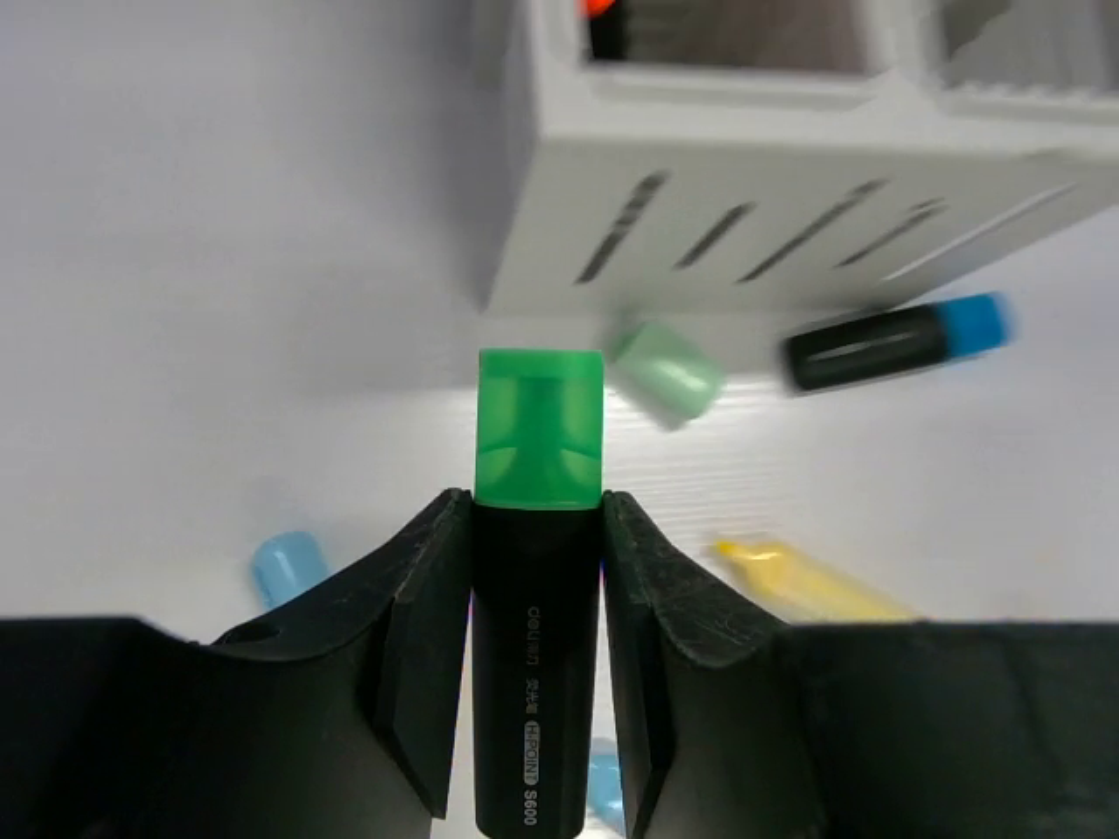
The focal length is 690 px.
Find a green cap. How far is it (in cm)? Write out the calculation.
Position in the image: (537, 462)
Opposite edges: (539, 350), (539, 509)
Apparent span = 509 - 350 = 159 px
Actual span ≈ 3.0 cm
Depth = focal length * actual span / apparent span = 690 * 3.0 / 159 = 13.0 cm
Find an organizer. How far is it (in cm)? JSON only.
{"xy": [813, 156], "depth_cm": 16.6}
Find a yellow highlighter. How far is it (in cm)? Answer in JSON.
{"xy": [791, 584], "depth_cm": 26.4}
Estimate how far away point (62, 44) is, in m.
0.253
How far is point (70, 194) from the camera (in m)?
0.245
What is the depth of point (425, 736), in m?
0.093
